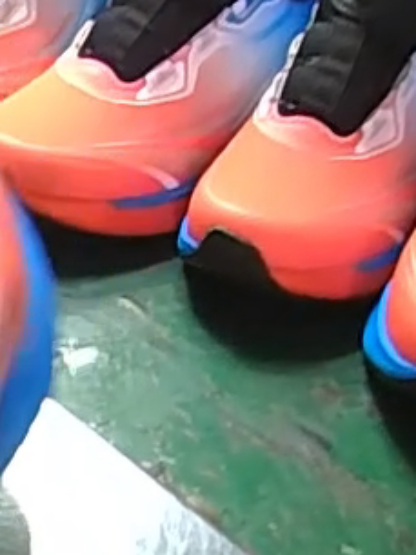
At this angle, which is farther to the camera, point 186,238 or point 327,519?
point 186,238

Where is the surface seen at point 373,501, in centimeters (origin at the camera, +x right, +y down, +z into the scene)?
(5.7, 7.8, 36.0)

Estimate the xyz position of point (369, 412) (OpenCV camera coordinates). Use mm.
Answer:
(62, 52, 402)

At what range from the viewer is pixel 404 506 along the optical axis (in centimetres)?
36.2

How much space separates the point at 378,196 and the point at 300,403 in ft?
0.344

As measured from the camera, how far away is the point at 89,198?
45.5 cm

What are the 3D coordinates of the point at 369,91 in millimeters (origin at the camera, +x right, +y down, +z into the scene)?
(70, -80, 461)

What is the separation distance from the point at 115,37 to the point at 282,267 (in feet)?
0.463

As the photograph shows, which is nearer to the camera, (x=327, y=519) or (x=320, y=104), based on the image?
(x=327, y=519)

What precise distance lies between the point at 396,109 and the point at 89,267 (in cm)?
15.2

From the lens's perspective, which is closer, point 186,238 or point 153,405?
point 153,405

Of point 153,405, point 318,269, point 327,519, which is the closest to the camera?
point 327,519

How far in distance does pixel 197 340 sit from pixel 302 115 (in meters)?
0.112

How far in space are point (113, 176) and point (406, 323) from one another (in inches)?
5.95

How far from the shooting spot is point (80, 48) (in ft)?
1.592

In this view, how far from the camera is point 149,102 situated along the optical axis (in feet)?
1.568

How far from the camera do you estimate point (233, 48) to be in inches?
19.89

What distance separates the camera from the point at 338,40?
1.525ft

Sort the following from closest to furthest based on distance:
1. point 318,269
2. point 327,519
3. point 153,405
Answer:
point 327,519
point 153,405
point 318,269

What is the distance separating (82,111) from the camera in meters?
0.472

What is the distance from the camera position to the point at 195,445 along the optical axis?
0.372 metres

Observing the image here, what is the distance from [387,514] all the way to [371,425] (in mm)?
47

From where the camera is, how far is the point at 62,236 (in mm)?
455
